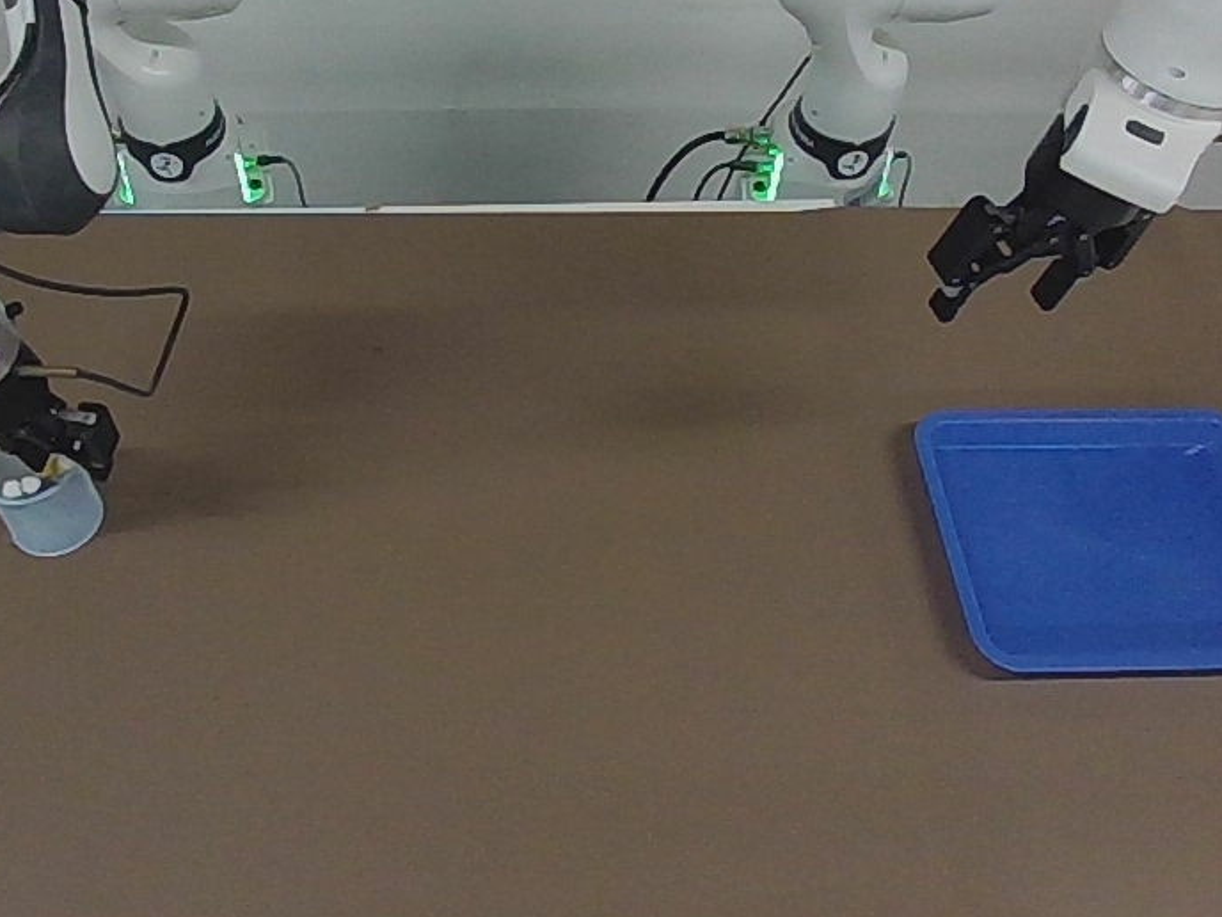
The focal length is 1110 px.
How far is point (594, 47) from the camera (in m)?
1.82
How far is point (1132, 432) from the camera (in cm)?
106.4
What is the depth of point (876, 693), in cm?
92.3
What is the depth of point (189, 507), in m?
1.02
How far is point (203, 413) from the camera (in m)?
1.08
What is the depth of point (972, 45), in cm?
184.7
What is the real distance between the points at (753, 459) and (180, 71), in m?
0.74
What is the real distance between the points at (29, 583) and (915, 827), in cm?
76.4
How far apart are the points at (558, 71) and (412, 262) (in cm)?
79.3
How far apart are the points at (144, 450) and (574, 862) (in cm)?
54.3
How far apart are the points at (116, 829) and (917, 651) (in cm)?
66.5
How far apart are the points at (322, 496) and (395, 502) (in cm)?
6.7
